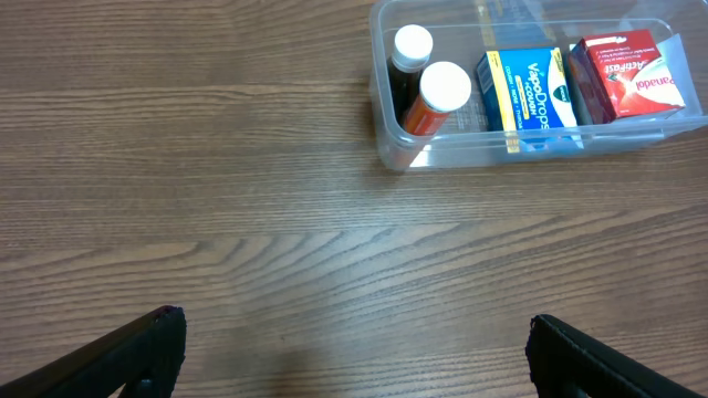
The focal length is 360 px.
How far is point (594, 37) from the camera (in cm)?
33.8
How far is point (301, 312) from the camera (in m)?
0.325
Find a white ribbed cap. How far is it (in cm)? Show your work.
Position in the image: (414, 39)
Opposite edges: (408, 72), (416, 25)
Size in pixels = sqrt((416 - 408)^2 + (72 - 25)^2) = 48 px
True size: about 3.4 cm
Distance from the camera = focal length * true size / size in pixels = 360 * 3.4 / 48 = 25.5 cm
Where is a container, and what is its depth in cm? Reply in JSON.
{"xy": [476, 27], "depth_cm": 33.5}
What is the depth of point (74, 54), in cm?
36.3
